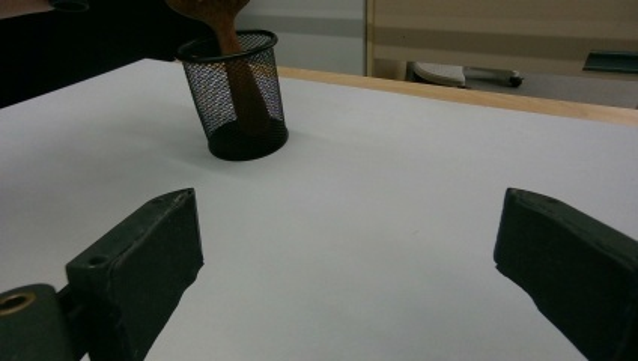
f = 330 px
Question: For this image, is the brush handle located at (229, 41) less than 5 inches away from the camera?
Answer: no

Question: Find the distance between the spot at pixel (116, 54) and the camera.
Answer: 41.7 inches

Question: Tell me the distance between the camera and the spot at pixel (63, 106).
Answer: 18.0 inches

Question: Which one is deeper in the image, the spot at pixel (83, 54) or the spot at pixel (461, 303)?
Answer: the spot at pixel (83, 54)

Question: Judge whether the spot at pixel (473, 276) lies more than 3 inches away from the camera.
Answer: yes

